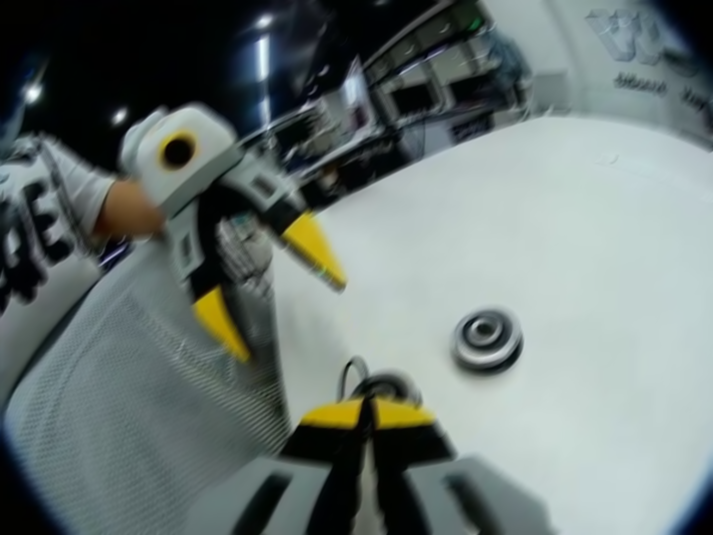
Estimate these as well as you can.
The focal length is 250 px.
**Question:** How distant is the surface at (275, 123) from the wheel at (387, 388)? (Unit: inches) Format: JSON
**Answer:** {"value_in": 201.6}

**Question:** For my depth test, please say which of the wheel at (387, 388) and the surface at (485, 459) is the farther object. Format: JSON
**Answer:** {"value": "wheel at (387, 388)"}

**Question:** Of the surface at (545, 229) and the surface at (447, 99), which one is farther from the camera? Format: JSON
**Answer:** {"value": "surface at (447, 99)"}

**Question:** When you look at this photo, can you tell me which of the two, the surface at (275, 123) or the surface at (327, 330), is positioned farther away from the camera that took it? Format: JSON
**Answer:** {"value": "surface at (275, 123)"}

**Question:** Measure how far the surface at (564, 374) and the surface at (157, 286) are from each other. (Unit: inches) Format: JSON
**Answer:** {"value_in": 14.1}

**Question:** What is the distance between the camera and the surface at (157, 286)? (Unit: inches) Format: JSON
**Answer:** {"value_in": 8.4}

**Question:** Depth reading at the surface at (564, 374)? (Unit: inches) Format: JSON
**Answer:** {"value_in": 3.9}

